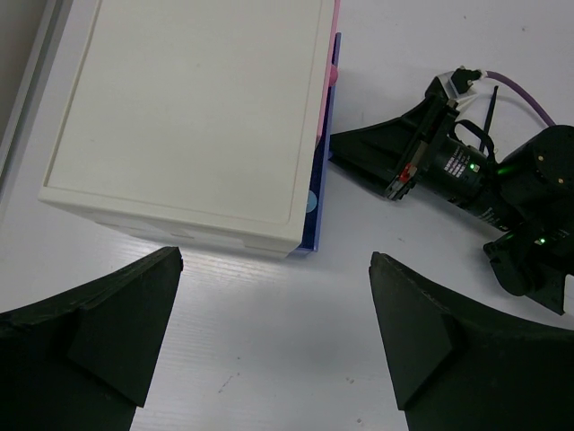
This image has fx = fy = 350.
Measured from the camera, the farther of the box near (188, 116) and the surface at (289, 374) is the surface at (289, 374).
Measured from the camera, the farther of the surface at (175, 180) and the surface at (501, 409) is the surface at (175, 180).
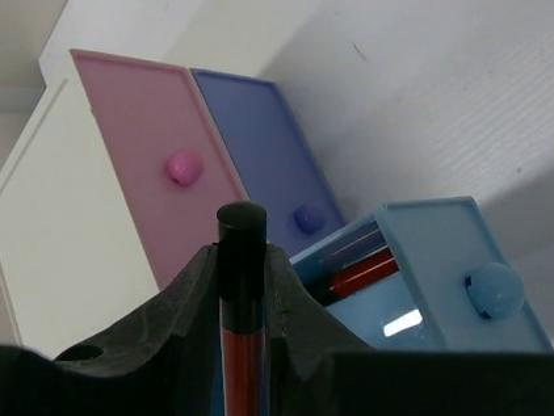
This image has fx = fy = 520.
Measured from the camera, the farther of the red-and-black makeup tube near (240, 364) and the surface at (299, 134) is the surface at (299, 134).
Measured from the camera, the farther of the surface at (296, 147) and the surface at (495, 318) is the surface at (296, 147).
